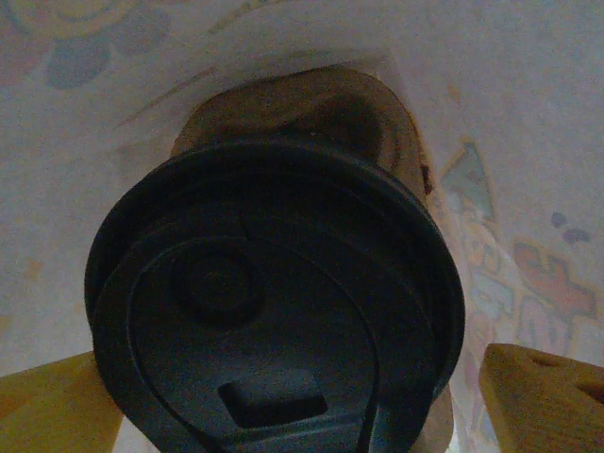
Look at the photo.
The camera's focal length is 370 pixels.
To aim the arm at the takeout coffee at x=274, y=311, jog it 6 mm left and 23 mm up.
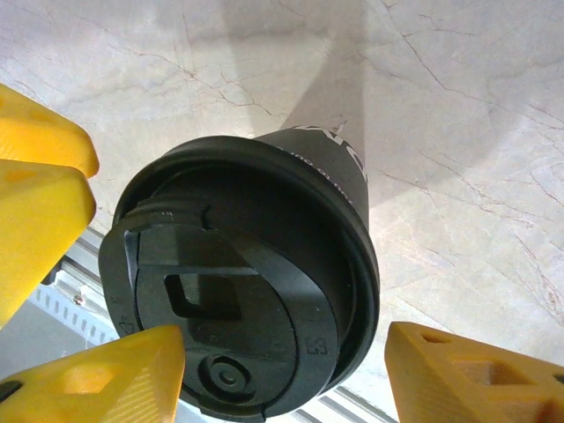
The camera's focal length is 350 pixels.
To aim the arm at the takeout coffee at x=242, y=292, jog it 10 mm left and 19 mm up.
